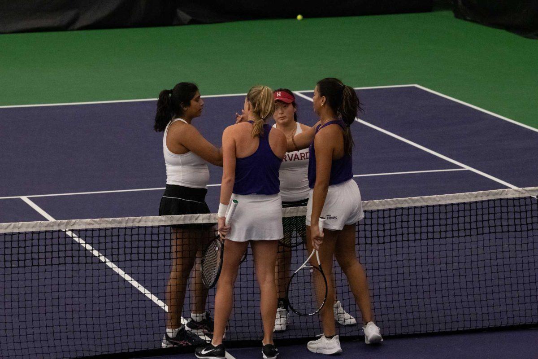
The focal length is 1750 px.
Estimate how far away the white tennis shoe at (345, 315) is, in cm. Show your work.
Opposite edges: (334, 302), (354, 324)
Actual size across the view: about 25.0 cm
Size in the image = sqrt((354 - 334)^2 + (324 - 302)^2) = 30 px
Depth = focal length * actual size / size in the image = 1750 * 25.0 / 30 = 1458.3 cm
